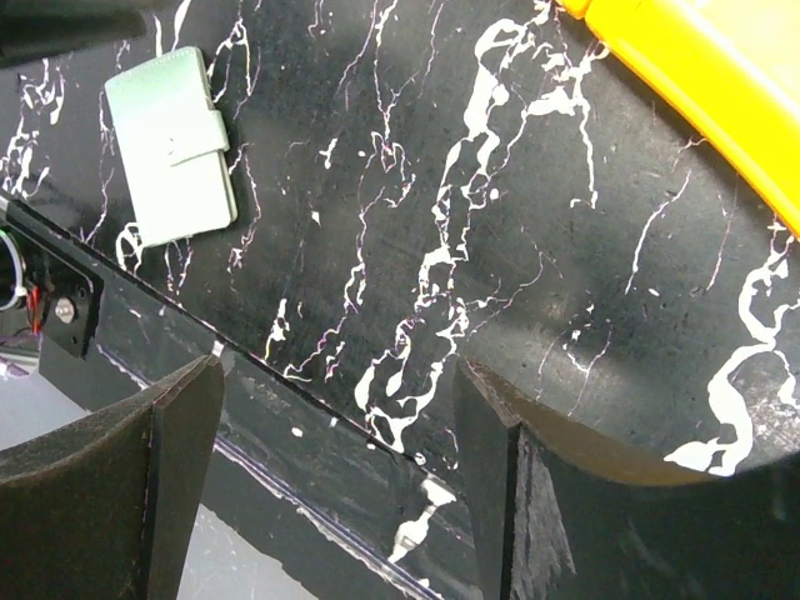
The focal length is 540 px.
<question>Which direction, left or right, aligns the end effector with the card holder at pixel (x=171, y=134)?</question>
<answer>left</answer>
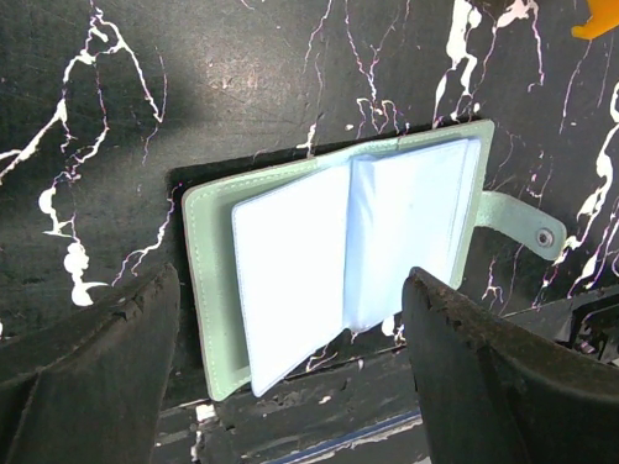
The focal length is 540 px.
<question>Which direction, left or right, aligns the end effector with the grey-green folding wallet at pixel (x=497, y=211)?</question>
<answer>right</answer>
